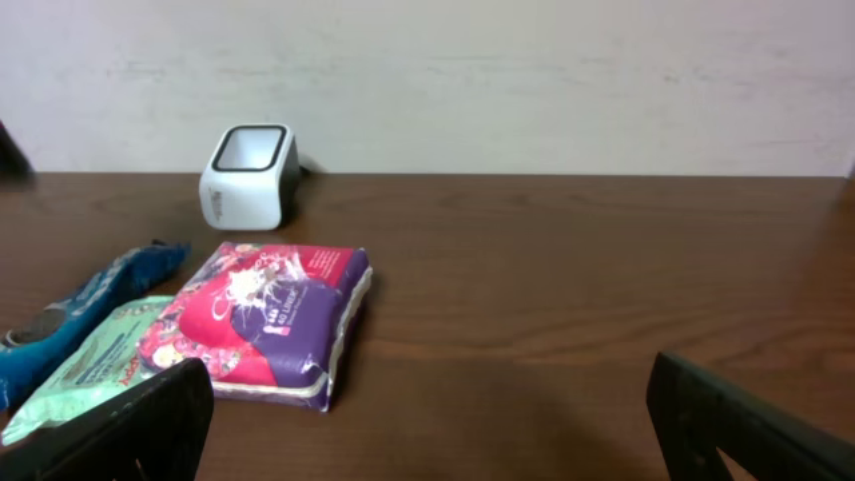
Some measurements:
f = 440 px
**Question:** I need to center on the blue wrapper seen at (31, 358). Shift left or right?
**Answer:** I'm going with left.

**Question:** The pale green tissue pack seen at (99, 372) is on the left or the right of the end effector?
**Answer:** It's left for the pale green tissue pack seen at (99, 372).

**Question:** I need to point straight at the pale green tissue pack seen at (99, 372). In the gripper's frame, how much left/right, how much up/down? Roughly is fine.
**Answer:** In the end effector's frame, pointing the fingers straight at the pale green tissue pack seen at (99, 372) calls for a shift of 8 inches left and 5 inches down.

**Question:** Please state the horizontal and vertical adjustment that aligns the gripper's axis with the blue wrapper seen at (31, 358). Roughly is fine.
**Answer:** To line the gripper up with the blue wrapper seen at (31, 358) in its own frame, it should move 11 inches left and 5 inches down.

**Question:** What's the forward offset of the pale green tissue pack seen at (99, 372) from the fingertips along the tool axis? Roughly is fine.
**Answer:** Approx. 5 inches.

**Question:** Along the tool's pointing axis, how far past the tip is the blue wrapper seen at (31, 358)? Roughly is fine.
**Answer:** Looks like 6 inches.

